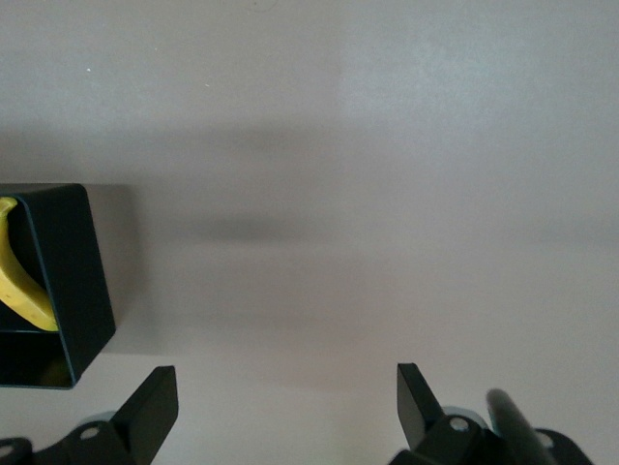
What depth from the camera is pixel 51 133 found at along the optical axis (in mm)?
454

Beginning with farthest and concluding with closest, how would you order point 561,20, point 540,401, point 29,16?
point 540,401, point 29,16, point 561,20

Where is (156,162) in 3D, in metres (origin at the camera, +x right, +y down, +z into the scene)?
(-0.189, -0.087, 0.454)

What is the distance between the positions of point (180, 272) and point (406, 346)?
31.9 centimetres

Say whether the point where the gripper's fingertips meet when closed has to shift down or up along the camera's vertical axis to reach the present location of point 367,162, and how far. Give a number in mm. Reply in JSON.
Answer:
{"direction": "up", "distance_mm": 142}

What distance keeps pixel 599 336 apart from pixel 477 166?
0.280 metres

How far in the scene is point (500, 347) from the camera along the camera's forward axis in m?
0.491

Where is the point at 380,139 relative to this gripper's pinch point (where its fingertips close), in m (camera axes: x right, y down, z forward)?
(0.088, -0.167, 0.257)

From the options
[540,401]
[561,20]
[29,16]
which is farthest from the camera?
[540,401]

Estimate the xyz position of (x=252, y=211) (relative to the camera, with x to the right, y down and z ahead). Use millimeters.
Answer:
(-73, -28, 463)

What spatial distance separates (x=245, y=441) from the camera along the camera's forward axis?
58.6 centimetres

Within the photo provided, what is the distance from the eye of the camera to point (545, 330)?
0.478m

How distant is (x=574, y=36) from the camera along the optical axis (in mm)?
374

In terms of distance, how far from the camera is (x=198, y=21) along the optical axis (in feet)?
1.318

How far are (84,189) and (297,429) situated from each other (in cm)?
45.4

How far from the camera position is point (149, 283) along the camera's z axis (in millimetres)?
509

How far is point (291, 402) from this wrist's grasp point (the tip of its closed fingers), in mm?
433

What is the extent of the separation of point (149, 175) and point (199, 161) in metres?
0.069

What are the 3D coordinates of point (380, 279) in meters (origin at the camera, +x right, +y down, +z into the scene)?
(0.087, 0.058, 0.475)

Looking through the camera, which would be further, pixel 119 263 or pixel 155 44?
pixel 119 263

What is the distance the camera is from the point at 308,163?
43.8 centimetres

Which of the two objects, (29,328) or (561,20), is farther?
(29,328)

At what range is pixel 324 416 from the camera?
555mm

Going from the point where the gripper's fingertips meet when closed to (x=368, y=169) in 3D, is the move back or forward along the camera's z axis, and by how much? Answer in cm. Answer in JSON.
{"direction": "forward", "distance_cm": 26.9}

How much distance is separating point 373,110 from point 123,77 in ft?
0.947

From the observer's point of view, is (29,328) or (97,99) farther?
(29,328)

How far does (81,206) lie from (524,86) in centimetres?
52.9
